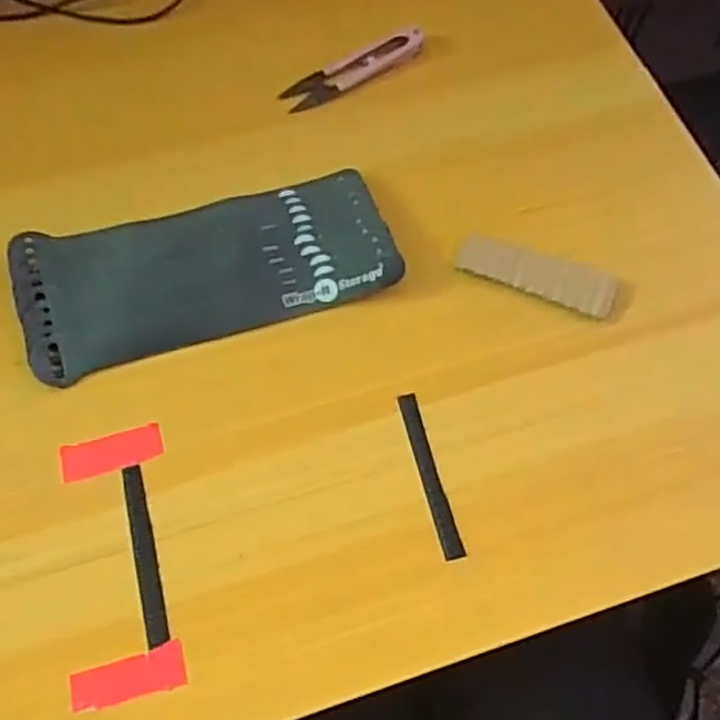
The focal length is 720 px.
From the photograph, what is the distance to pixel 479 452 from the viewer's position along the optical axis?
0.358 metres

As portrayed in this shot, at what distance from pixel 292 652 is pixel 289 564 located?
0.039m

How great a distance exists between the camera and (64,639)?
0.316 meters

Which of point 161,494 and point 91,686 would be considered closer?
point 91,686

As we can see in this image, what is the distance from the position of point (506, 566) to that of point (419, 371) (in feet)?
0.343

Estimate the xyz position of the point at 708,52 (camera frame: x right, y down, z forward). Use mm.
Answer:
(548, -484, 1134)

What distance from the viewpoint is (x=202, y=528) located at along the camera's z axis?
33.9 centimetres

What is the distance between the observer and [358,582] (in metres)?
0.333

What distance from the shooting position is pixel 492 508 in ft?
1.136

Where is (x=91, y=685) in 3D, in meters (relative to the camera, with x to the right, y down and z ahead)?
(-0.116, 0.140, 0.310)

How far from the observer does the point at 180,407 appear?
36.6cm

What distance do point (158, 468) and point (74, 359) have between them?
0.076 m

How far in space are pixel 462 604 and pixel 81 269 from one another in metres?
0.265

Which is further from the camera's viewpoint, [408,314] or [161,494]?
[408,314]

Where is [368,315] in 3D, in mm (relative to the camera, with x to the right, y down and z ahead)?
(4, -24, 386)

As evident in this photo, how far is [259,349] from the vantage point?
381 mm

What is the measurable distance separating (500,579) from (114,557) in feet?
0.584

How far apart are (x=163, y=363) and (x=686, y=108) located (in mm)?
1108

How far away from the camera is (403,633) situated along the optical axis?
322mm

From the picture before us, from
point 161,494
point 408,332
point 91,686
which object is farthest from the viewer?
point 408,332

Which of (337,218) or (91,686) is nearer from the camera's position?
(91,686)

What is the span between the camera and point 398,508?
34.7 centimetres

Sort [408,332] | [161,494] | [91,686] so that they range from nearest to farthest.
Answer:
1. [91,686]
2. [161,494]
3. [408,332]
